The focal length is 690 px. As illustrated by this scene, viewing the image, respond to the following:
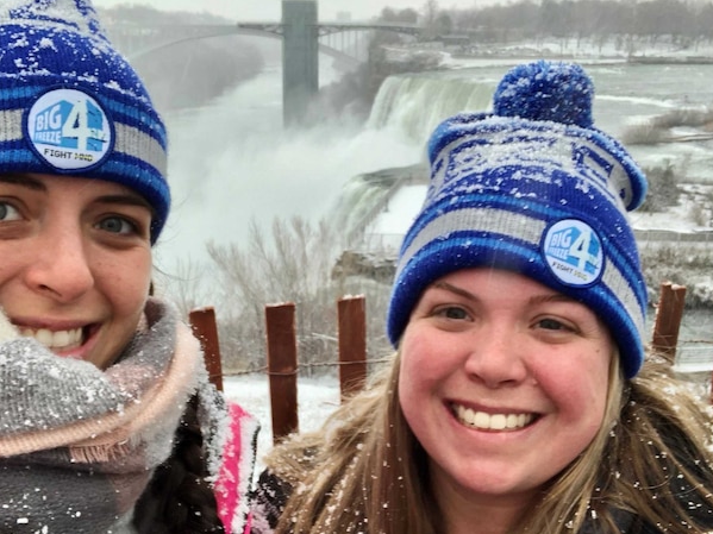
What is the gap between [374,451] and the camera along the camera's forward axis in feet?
4.69

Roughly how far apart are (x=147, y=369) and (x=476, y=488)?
1.96 ft

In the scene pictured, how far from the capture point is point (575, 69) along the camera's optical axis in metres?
1.33

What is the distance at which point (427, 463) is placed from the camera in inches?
56.3

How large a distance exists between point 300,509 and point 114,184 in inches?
32.3

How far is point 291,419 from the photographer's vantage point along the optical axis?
106 inches

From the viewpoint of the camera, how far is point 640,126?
2259cm

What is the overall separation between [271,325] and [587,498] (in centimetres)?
154

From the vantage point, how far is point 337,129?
110ft

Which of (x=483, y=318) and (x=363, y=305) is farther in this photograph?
(x=363, y=305)

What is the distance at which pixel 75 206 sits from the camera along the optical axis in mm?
949

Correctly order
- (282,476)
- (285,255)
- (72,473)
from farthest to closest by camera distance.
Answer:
(285,255) → (282,476) → (72,473)

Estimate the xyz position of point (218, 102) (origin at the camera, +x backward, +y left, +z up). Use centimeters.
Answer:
(-3767, 751, 892)

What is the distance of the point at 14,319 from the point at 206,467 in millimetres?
426

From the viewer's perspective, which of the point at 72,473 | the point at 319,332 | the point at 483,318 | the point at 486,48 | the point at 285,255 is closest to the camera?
the point at 72,473

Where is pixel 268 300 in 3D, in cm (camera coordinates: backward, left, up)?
(-1422, 182, -69)

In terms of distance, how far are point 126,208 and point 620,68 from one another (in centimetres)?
2746

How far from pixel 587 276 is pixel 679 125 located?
81.9 feet

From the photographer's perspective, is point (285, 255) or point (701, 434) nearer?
point (701, 434)

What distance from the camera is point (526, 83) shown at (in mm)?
1308

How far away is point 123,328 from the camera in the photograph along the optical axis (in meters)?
1.03

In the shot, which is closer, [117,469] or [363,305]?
[117,469]

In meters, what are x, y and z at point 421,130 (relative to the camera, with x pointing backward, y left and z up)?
(-23.93, -2.24, 4.69)
